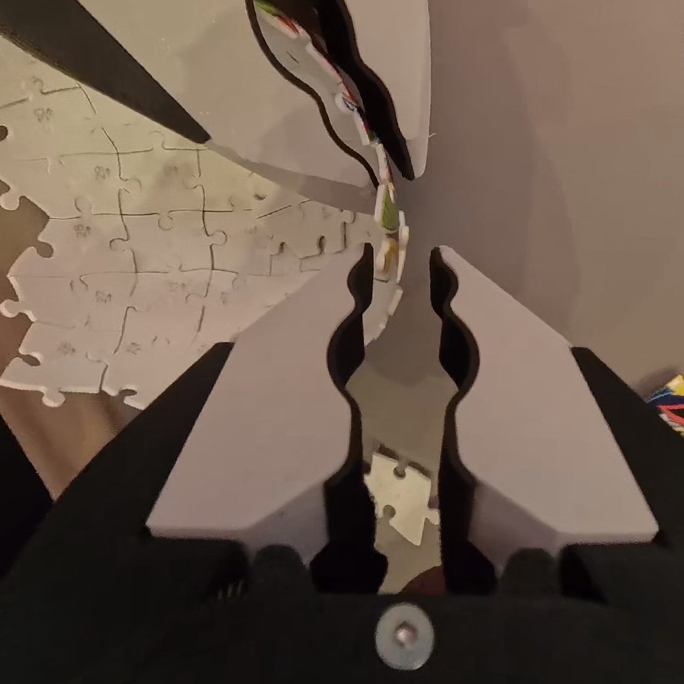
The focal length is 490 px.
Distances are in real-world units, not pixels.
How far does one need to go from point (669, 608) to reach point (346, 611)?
0.119ft

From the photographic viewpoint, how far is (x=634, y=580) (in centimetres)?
5.7

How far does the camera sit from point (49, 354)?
177 mm

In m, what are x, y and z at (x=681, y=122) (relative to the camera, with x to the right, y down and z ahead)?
(0.111, -0.071, 0.141)

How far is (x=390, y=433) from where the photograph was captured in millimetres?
204

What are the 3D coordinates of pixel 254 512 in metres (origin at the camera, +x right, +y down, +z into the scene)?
(-0.011, 0.022, 0.070)

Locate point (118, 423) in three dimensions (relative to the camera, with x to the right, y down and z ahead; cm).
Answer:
(-11.3, 4.0, 28.0)

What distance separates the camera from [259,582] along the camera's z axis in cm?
6.1

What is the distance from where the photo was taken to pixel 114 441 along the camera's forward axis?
0.081m

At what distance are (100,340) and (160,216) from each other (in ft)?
0.160

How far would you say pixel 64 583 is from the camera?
65mm

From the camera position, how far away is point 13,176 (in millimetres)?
176

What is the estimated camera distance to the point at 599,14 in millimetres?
145

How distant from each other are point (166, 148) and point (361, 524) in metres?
0.165

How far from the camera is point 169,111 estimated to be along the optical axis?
0.338ft
